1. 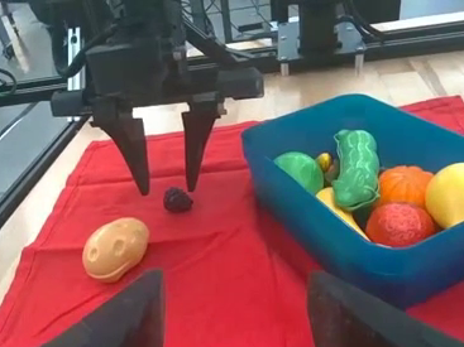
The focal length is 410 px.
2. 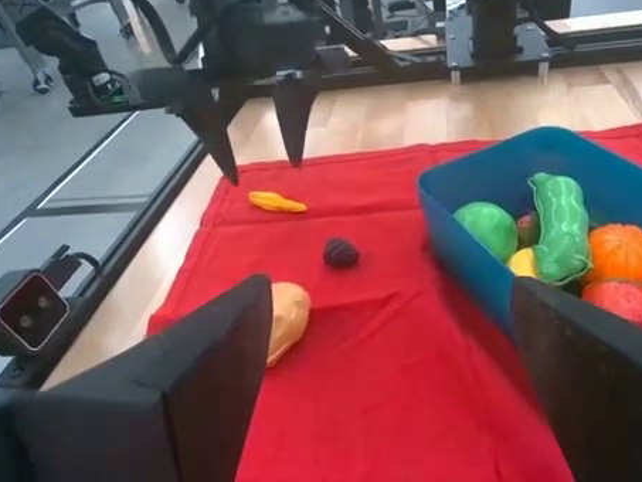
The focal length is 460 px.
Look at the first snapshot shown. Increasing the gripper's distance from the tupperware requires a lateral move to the left.
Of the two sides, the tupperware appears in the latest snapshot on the right.
